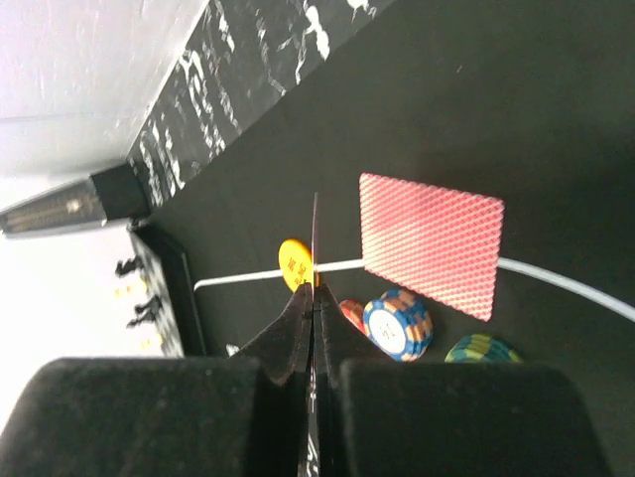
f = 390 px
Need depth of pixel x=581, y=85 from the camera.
13.4 centimeters
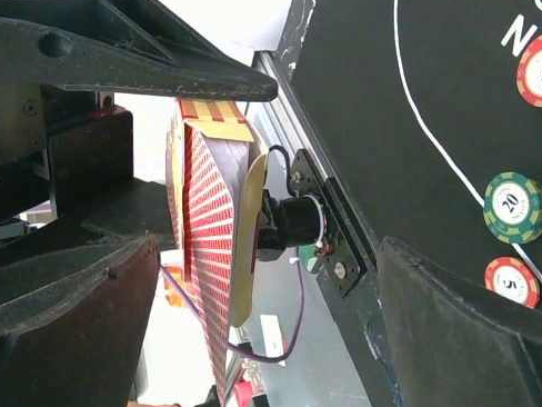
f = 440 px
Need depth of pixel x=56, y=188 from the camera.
19.3 centimeters
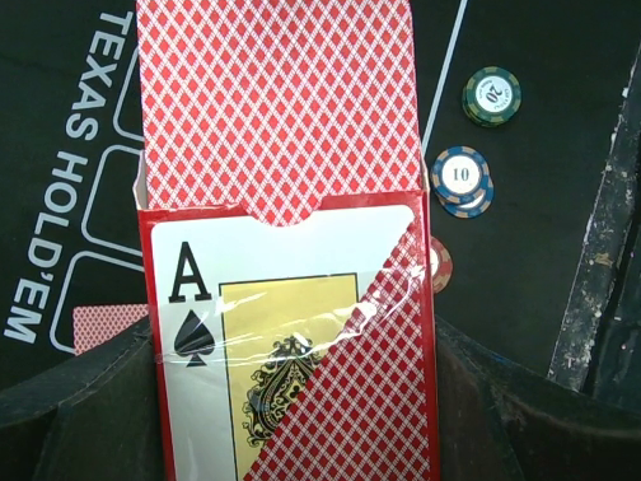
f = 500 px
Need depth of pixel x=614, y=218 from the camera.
37.2 centimeters
